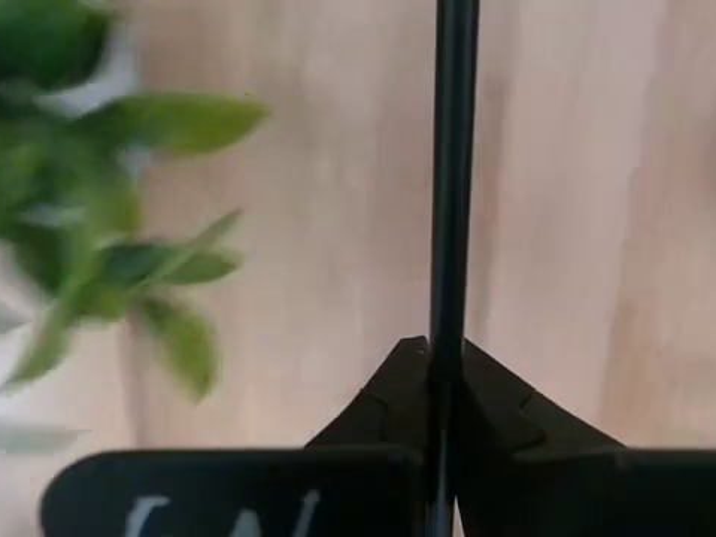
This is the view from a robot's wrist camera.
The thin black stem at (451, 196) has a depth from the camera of 8 cm.
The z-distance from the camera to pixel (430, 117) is 16 cm.
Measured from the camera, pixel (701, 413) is 18 cm away.
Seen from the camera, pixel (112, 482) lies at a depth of 4 cm.
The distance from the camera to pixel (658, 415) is 19 cm.
